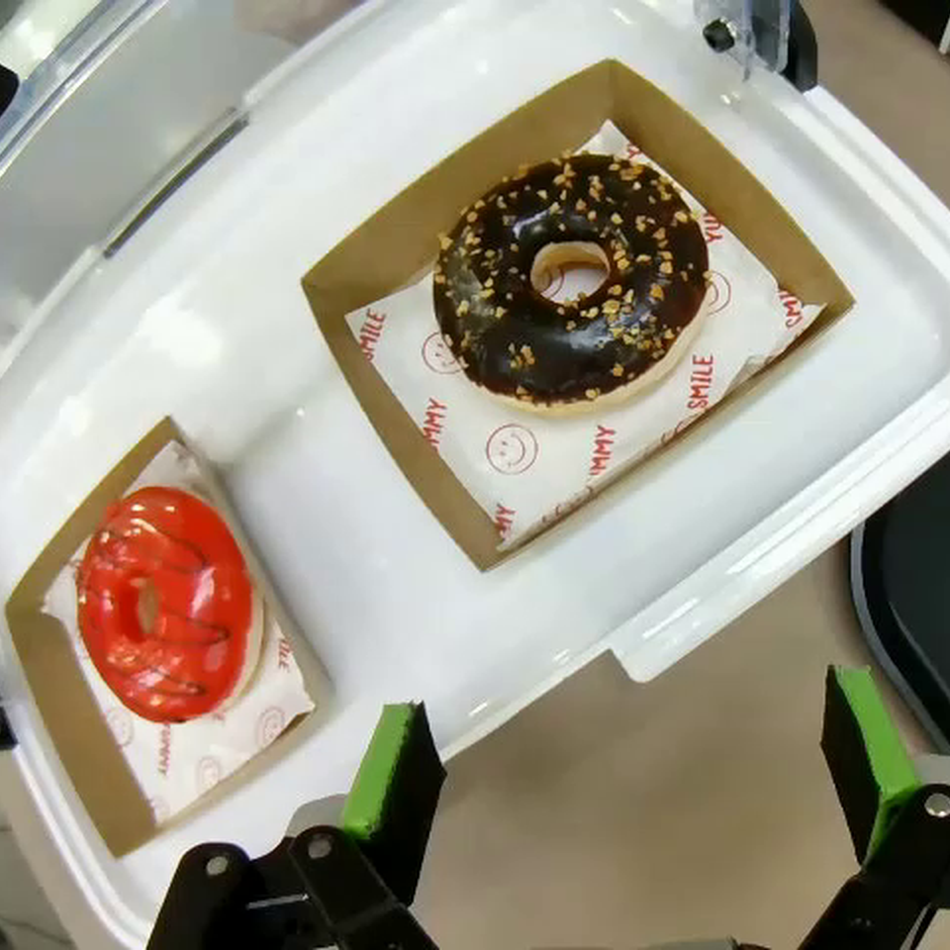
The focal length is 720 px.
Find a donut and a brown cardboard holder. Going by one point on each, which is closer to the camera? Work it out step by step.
Donut: at (545, 355), depth ≈ 21.3 cm
Brown cardboard holder: at (386, 256), depth ≈ 24.9 cm
Compare the depths: 21.3 < 24.9
Answer: donut
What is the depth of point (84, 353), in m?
0.299
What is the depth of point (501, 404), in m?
0.245
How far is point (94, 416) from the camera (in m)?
0.290
